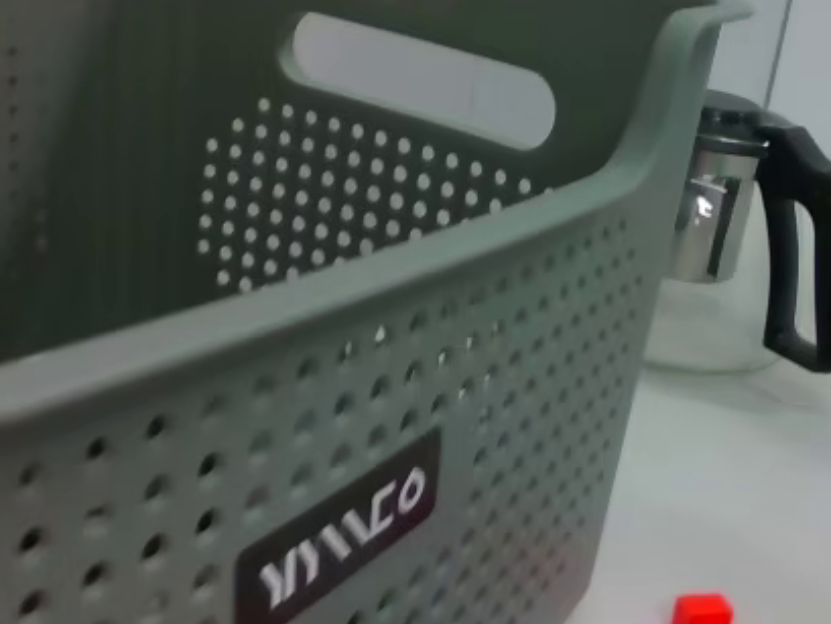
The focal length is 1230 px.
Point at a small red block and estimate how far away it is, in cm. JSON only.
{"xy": [704, 616], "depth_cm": 37.5}
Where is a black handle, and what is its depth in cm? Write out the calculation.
Position in the image: (797, 173)
Opposite edges: (806, 133), (806, 368)
Span in the image = 368 - 133 = 235 px
True span ≈ 10.5 cm
Distance = focal length · true span / span in the image = 1230 · 10.5 / 235 = 55.0 cm
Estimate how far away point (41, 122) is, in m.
0.442
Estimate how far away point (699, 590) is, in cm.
41.3
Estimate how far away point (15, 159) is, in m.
0.437
